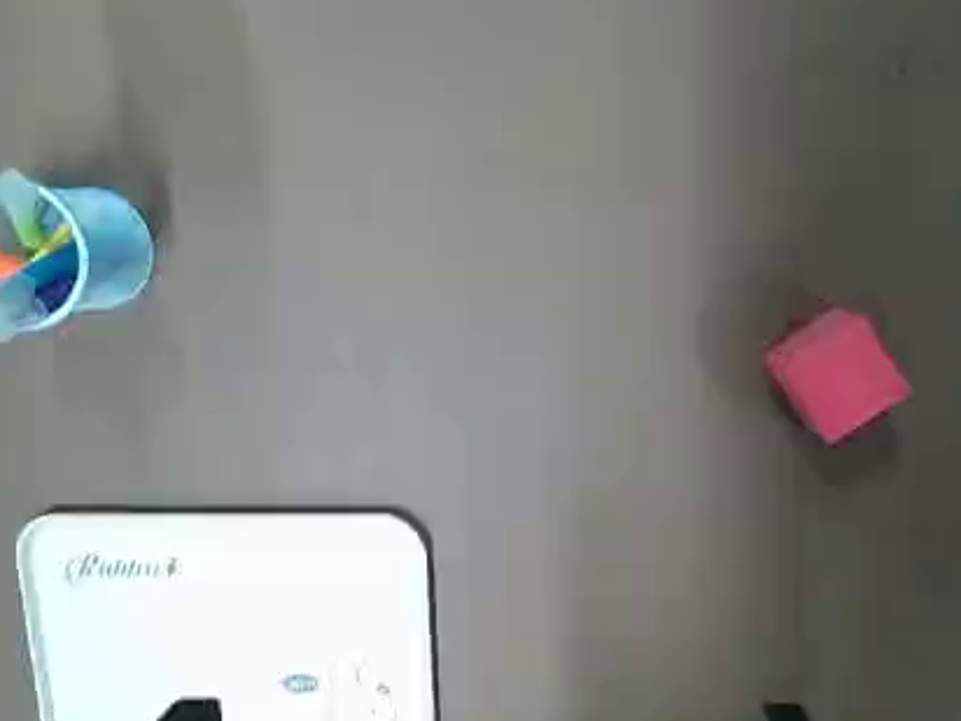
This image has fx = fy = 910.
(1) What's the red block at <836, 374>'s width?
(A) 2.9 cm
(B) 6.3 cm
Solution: B
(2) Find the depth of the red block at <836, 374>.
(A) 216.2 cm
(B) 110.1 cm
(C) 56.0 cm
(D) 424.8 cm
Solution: C
